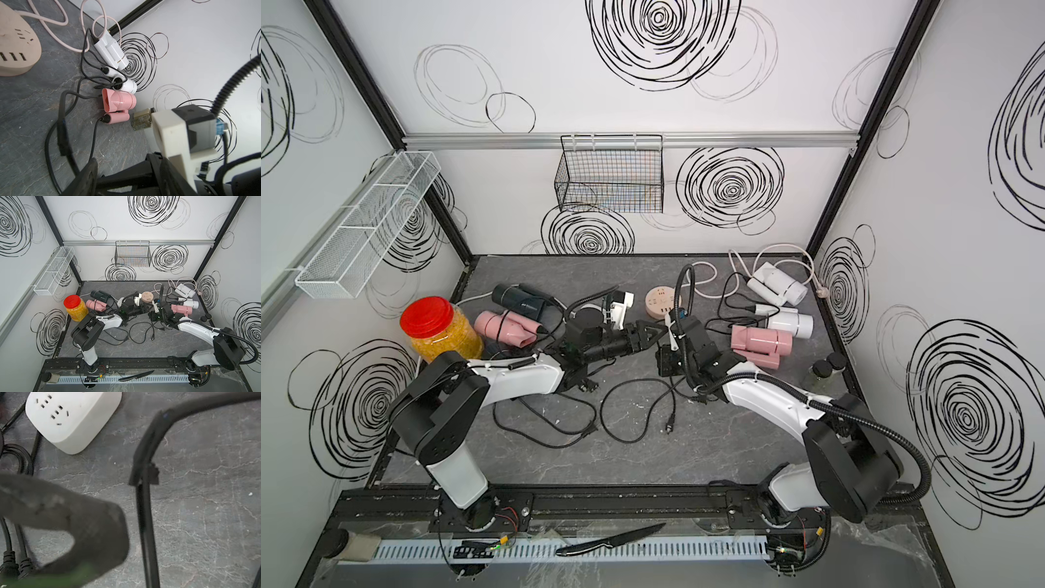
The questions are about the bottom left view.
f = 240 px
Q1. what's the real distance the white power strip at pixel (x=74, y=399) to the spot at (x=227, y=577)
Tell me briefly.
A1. 22 cm

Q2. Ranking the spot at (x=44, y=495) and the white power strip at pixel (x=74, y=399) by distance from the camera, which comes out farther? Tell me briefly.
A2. The white power strip at pixel (x=74, y=399) is further away.

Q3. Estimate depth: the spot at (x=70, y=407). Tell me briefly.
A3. Roughly 27 cm.

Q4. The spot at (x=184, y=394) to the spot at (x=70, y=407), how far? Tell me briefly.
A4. About 12 cm apart.

